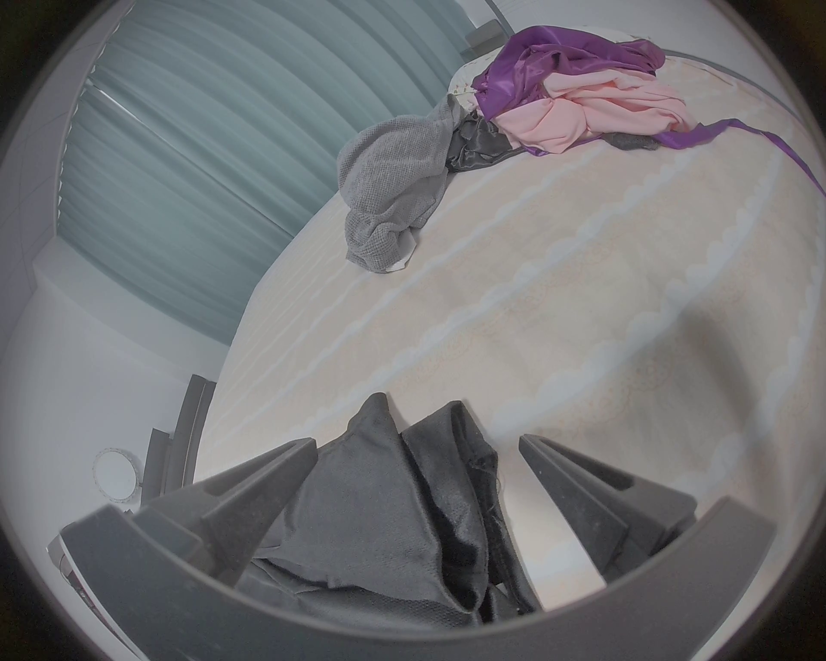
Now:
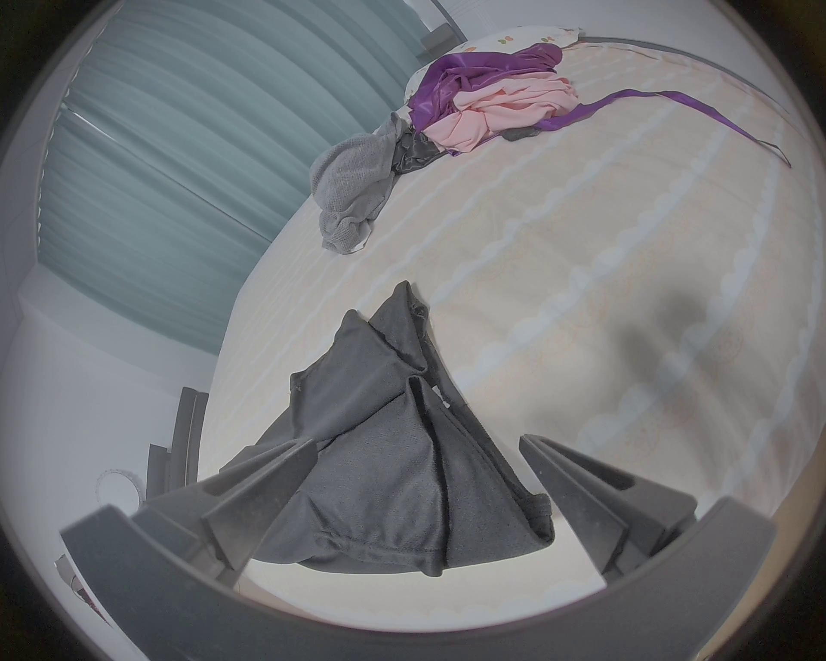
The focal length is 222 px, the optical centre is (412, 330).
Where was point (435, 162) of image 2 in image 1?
[509, 160]
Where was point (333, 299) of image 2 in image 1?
[357, 339]
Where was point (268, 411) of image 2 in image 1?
hidden
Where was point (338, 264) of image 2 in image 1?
[368, 285]
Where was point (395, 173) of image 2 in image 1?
[449, 170]
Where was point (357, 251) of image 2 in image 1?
[396, 271]
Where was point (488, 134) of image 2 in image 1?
[586, 134]
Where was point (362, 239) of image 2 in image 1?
[404, 255]
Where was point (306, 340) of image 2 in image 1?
[316, 387]
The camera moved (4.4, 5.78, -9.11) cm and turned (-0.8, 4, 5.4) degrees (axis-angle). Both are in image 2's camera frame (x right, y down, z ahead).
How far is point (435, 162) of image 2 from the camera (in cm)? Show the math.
In image 1: (509, 160)
Lens distortion: too large to triangulate
Estimated depth ≈ 31.4 cm
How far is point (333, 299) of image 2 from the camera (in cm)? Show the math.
In image 1: (357, 339)
Lens distortion: small
Corrected for the turn = (357, 339) rotated by (0.8, -4, -5.4) degrees = (341, 342)
Parallax in y = 342 − 299 = 43 px
Pixels from centre = 342 − 330 = 12 px
Depth = (focal length × move down − pixels from centre × move ahead) ÷ parallax = (222 × 5.78 − 12 × (-9.11)) ÷ 43 = (1283.16 − (-109.32)) ÷ 43 = 1392.48 ÷ 43 = 32.4 cm
